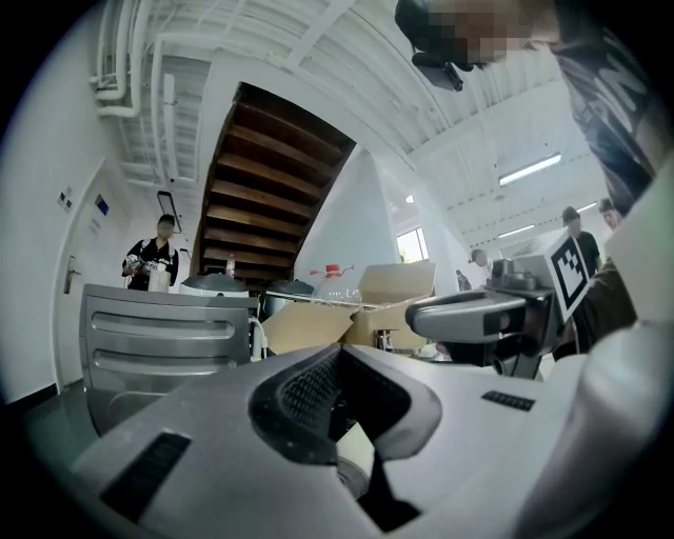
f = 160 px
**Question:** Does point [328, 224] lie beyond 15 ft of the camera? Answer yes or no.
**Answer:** No

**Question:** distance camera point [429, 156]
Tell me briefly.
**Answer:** 5 ft, roughly.

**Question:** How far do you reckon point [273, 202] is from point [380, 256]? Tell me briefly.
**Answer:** approx 4 ft

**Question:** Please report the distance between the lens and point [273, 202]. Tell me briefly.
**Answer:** I'd say 5 ft.

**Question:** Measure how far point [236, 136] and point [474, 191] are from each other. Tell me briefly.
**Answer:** Around 12 ft, point to point.

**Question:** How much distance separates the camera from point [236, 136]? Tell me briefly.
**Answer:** It's about 3 ft away.

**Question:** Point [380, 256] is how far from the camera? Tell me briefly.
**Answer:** I'd say 4 ft.

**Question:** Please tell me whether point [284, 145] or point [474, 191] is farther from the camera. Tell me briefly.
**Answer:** It's point [474, 191].

